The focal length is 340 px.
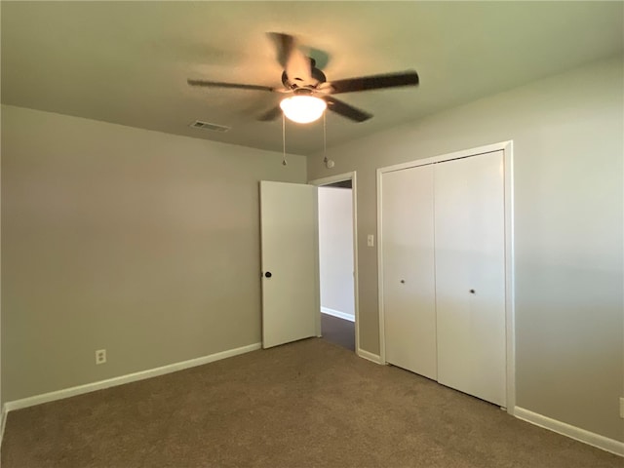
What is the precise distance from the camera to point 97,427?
2.47m

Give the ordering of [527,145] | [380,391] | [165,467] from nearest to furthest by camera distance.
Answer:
1. [165,467]
2. [527,145]
3. [380,391]

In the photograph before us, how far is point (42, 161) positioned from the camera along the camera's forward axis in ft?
9.32

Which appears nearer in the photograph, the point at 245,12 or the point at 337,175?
the point at 245,12

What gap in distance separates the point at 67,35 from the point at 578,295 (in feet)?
11.1

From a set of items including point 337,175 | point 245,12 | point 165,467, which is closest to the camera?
point 245,12

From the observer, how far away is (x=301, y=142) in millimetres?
3951

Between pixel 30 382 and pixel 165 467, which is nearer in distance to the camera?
pixel 165 467

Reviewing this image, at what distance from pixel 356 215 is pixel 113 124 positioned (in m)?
2.57

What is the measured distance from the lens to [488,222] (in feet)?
8.90

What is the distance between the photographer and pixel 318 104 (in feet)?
6.50

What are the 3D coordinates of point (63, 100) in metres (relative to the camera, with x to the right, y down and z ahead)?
(-1.91, -1.02, 2.62)

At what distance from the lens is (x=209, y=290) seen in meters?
3.75

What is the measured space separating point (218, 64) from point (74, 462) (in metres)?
2.61

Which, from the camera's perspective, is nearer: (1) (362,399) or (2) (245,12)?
(2) (245,12)

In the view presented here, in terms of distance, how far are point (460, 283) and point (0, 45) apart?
3.46 m

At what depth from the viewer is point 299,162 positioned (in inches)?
180

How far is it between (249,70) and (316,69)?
46cm

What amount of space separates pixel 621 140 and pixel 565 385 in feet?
5.34

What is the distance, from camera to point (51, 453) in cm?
219

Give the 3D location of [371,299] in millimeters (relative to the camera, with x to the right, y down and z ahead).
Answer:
(653, 716, 3713)

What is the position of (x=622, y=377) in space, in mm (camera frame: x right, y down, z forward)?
(1912, 885, 2100)

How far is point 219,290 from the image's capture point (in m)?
3.83
